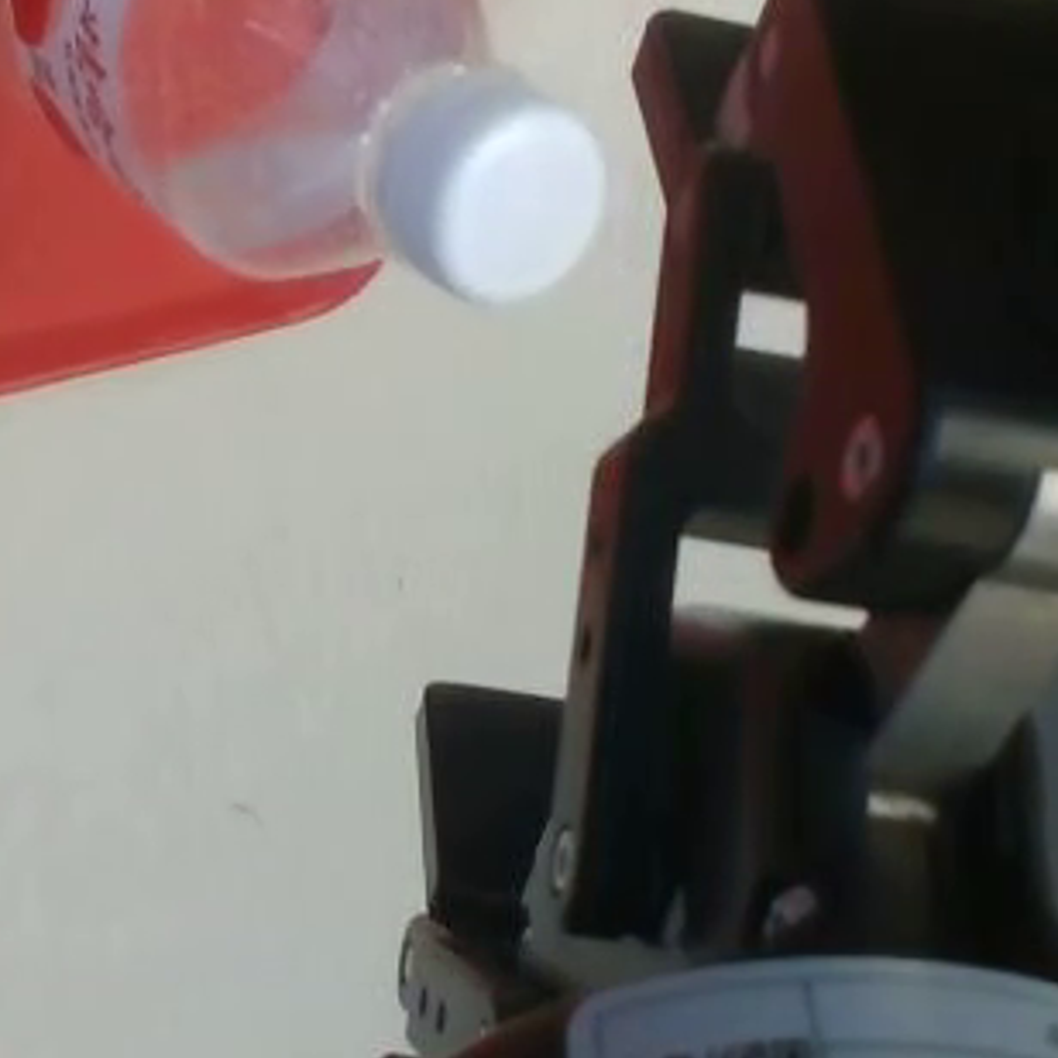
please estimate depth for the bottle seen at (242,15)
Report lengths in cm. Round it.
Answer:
That's 34 cm.
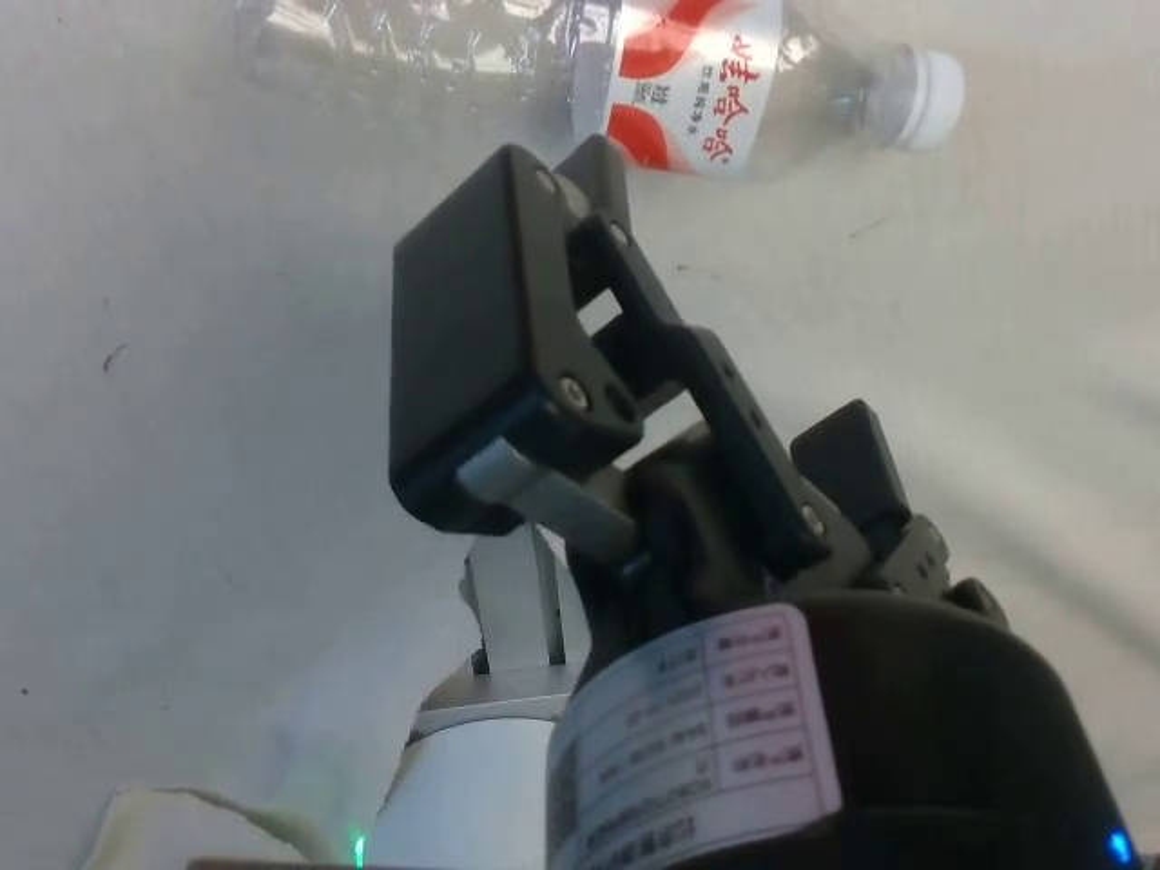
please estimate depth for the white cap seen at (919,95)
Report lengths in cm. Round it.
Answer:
That's 35 cm.
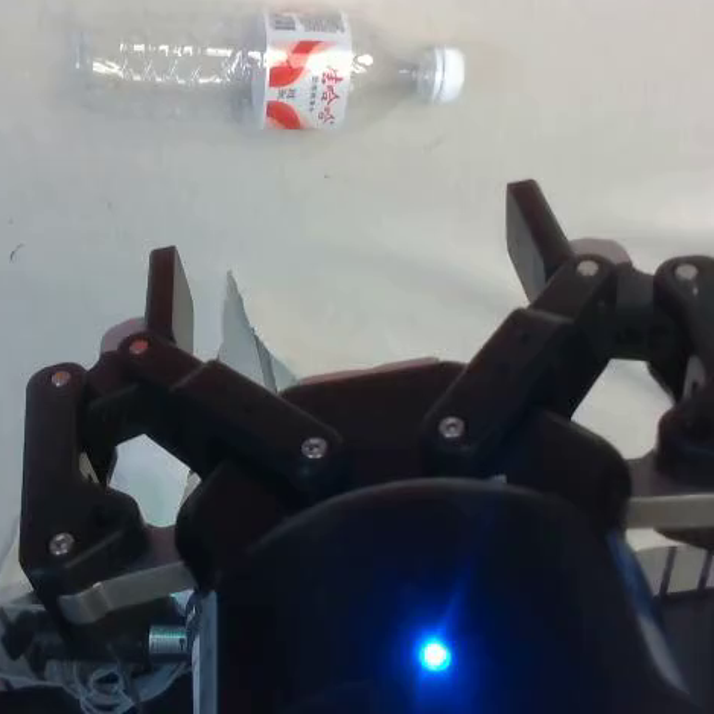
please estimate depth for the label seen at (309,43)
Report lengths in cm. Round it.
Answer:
That's 52 cm.
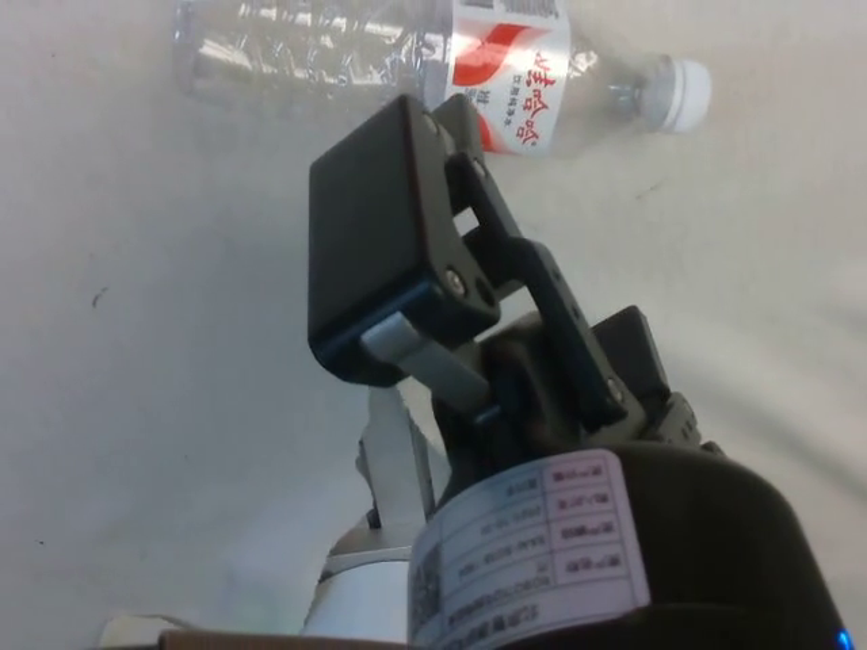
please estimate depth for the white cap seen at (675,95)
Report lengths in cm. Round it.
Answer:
That's 36 cm.
